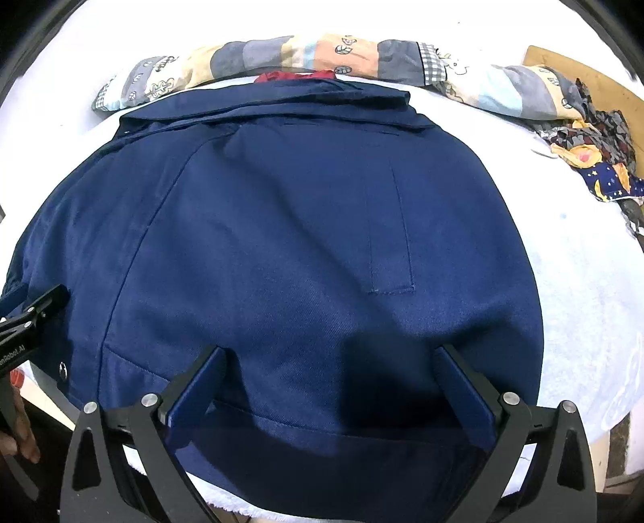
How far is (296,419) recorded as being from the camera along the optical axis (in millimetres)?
91

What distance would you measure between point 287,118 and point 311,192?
0.479 feet

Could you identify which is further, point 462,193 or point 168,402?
point 462,193

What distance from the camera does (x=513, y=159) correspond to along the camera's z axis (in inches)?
9.72

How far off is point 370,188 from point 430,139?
0.401 feet

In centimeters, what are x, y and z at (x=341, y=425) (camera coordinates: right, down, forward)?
(0.6, 6.4, 9.0)

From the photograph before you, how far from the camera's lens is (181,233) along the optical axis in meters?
0.140

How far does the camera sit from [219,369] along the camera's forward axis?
94mm

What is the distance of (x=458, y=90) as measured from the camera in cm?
42.0

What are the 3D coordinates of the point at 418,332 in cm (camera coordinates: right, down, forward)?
(4.4, 2.8, 11.0)

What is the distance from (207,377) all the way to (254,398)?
0.023 metres

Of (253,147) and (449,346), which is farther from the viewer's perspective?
(253,147)

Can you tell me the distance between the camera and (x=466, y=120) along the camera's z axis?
1.062 ft

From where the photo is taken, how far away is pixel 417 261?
0.130m

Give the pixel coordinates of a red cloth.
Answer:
[294, 75]

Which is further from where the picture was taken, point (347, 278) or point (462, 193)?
point (462, 193)

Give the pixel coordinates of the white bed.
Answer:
(584, 262)

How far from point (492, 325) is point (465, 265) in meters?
0.037

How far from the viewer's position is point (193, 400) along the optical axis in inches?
2.84
